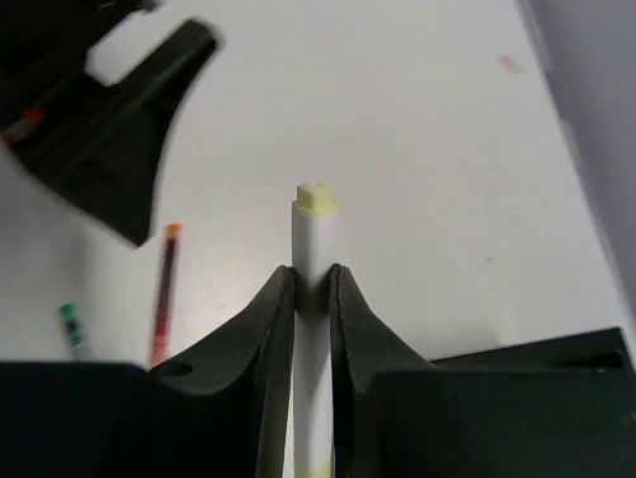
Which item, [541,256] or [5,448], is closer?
[5,448]

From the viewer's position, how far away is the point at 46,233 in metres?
0.36

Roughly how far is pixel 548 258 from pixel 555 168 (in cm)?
11.9

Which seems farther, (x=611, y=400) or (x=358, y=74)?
(x=358, y=74)

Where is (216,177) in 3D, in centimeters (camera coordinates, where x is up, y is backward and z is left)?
(5.2, -42.3, 8.6)

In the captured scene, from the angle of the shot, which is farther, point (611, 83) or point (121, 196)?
point (611, 83)

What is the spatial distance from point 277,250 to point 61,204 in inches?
6.57

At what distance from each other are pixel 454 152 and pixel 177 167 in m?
0.29

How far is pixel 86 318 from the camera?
35.7 centimetres

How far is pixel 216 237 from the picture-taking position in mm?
407

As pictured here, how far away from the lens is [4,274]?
1.138ft

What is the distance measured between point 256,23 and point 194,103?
0.12 meters

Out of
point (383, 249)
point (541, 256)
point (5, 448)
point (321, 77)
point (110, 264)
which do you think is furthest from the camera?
point (541, 256)

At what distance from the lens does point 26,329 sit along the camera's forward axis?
34.2 centimetres

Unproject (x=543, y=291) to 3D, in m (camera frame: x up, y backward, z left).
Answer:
(-0.055, -0.517, -0.237)

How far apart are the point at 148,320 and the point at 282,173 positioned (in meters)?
0.17

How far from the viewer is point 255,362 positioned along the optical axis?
3.21 inches

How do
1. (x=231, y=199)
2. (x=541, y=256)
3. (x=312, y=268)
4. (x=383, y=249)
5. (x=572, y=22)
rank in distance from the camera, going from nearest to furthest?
1. (x=312, y=268)
2. (x=231, y=199)
3. (x=383, y=249)
4. (x=541, y=256)
5. (x=572, y=22)

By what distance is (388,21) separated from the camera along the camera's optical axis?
553mm

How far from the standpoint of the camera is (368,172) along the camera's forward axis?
18.92 inches

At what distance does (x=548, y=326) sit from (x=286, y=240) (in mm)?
289

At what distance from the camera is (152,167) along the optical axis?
25.0 centimetres

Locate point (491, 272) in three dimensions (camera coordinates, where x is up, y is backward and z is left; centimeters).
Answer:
(-3.3, -49.9, -17.5)
